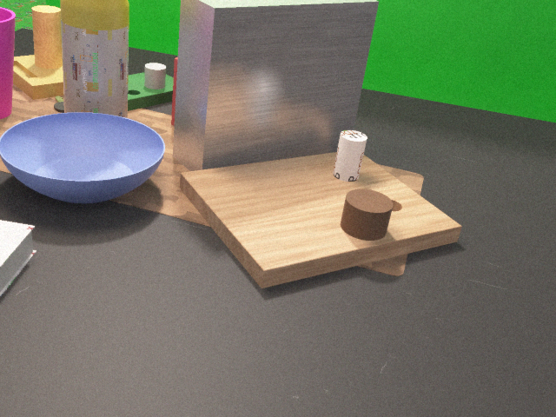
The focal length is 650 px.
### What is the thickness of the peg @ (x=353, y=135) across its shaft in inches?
1.0

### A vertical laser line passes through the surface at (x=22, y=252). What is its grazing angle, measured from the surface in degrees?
1

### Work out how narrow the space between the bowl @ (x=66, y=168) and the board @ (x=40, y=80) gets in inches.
5.5

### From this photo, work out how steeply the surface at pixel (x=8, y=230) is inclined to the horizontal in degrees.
0

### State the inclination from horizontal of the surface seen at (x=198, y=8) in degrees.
90

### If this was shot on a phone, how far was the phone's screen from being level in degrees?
60

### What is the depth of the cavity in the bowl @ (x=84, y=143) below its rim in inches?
1.3

